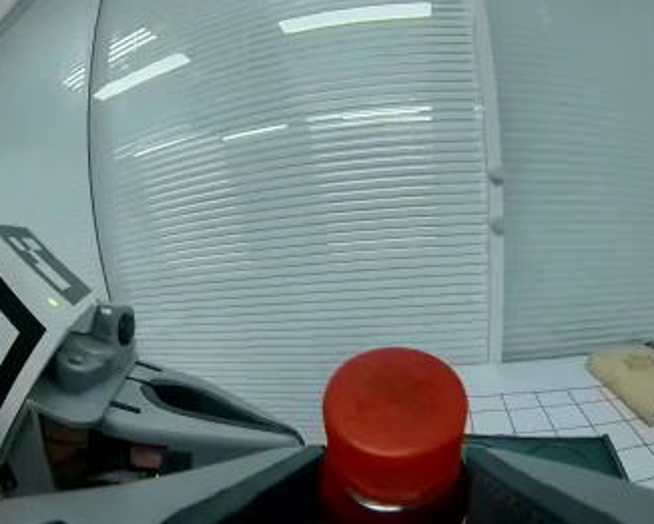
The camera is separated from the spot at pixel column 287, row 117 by 70 cm.
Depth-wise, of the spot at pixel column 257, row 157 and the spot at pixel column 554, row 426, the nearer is the spot at pixel column 554, row 426.
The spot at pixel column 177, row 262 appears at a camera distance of 83 cm.
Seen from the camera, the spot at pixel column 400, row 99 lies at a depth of 63 cm.
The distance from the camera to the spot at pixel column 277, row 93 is 70 cm.
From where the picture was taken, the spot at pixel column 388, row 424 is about 7 cm away.
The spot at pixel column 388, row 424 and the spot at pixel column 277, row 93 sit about 79 cm from each other.
